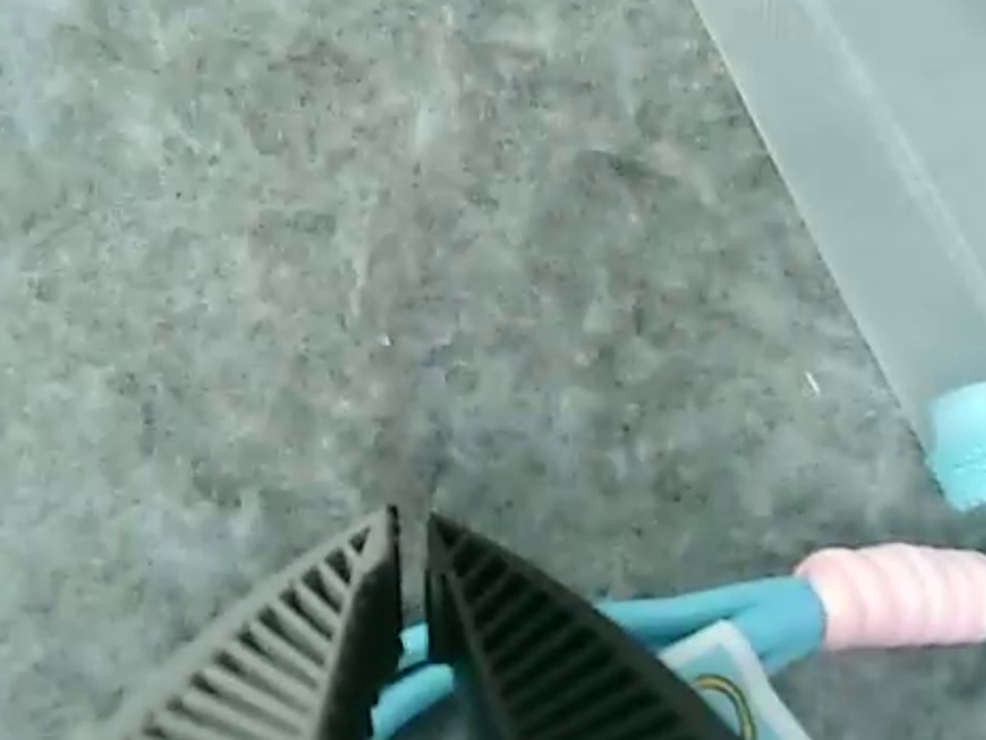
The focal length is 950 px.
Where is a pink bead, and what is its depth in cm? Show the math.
Position in the image: (908, 594)
Opposite edges: (901, 543), (905, 644)
Apparent size = sqrt((905 - 901)^2 + (644 - 543)^2) = 101 px
Actual size: about 1.5 cm
Depth = focal length * actual size / apparent size = 950 * 1.5 / 101 = 14.1 cm
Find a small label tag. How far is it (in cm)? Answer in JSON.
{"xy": [726, 677], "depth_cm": 12.3}
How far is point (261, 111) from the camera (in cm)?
16.6
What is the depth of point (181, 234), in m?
0.159
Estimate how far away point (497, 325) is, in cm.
15.7
